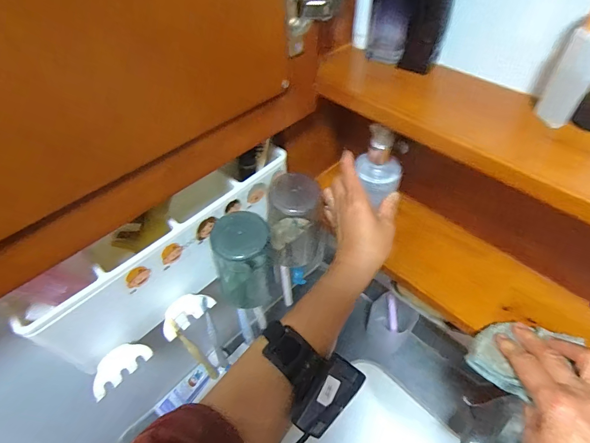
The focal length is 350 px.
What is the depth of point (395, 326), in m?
0.610
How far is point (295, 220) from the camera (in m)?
0.409
